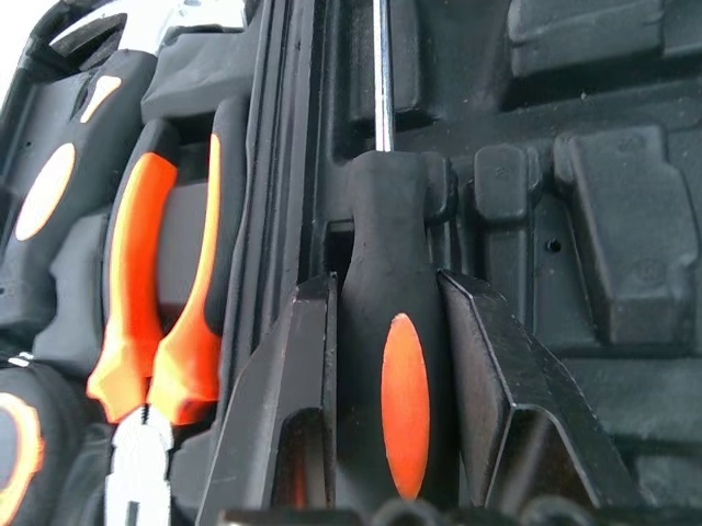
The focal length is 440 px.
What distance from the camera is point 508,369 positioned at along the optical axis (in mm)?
62

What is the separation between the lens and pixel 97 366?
126 mm

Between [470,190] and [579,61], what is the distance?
4.3cm

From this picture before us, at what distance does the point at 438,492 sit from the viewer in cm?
7.1

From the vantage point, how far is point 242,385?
0.064 m

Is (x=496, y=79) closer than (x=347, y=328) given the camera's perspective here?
No

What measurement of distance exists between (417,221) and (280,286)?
0.040 metres

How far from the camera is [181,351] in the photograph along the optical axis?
11.7 cm

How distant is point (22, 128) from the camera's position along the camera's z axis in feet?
0.613

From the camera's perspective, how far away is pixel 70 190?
154 millimetres

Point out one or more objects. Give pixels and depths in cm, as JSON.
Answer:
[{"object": "black-and-orange screwdriver handle", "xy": [397, 361], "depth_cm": 7.5}]

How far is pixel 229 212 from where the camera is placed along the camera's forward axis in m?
0.124

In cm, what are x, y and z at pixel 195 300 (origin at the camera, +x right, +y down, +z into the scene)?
(-4.4, 1.0, 12.1)

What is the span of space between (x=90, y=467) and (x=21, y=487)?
21mm

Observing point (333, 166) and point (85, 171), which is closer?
point (333, 166)

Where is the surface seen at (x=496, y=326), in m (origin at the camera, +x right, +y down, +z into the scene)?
(0.023, 0.010, 0.070)

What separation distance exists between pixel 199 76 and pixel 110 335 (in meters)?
0.094

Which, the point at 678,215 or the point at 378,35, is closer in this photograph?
the point at 678,215
